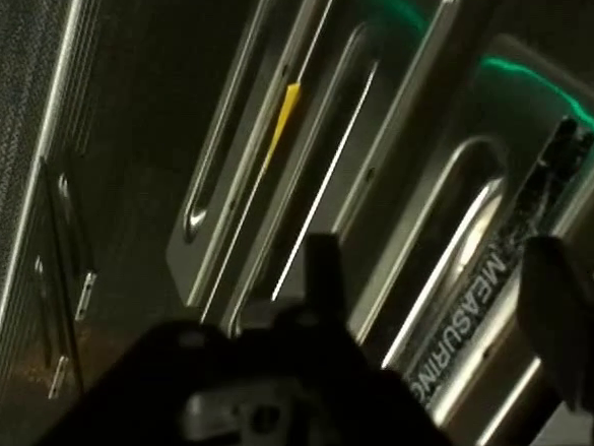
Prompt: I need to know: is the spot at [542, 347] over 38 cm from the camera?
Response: No.

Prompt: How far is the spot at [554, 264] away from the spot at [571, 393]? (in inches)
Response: My estimate is 1.1 in.

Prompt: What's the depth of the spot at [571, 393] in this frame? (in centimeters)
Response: That's 14.7 cm.

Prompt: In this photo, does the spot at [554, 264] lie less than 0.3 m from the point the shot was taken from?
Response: Yes.

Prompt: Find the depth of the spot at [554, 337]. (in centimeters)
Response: It's about 15.6 cm away.

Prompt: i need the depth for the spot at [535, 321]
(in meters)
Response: 0.168 m or so.

